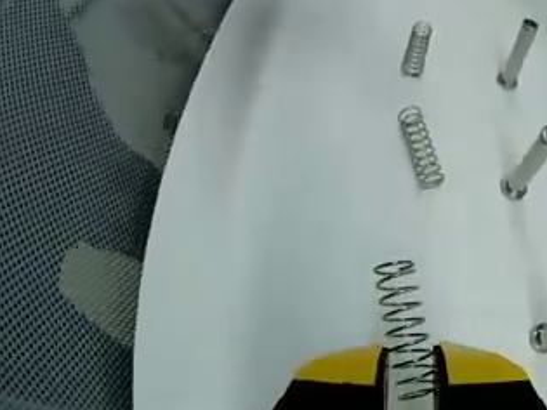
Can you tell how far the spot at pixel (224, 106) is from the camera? Looks like 0.257 metres.
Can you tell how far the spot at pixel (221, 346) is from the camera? Looks like 0.185 metres.
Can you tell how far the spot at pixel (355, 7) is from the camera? Looks like 0.285 metres.
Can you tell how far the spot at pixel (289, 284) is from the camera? Looks like 0.191 metres.
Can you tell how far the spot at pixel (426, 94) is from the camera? Looks like 0.227 metres.
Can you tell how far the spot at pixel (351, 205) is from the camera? Looks like 0.202 metres.
